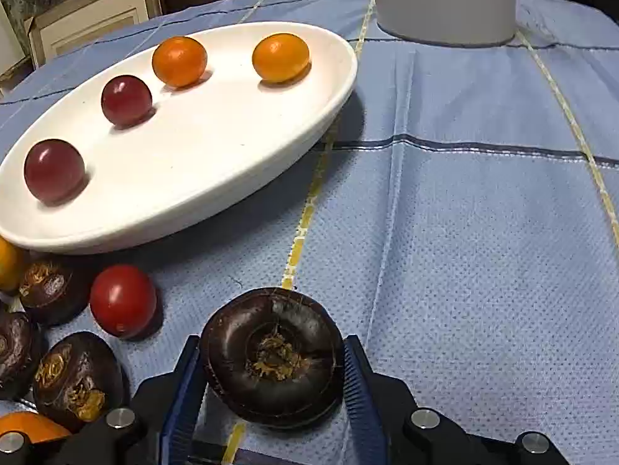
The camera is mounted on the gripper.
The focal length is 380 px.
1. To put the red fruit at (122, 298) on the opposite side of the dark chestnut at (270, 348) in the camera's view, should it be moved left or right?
right
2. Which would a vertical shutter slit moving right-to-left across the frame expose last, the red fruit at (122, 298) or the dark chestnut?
the red fruit
